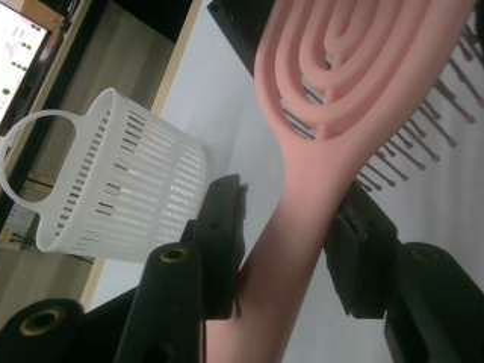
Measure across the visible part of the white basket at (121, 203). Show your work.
Actual size ≈ 13.7 cm
Edge pixels: (39, 216), (179, 132)
Size in pixels = sqrt((179 - 39)^2 + (216 - 132)^2) = 163 px
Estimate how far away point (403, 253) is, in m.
0.07
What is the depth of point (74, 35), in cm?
124.5
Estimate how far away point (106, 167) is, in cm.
22.5
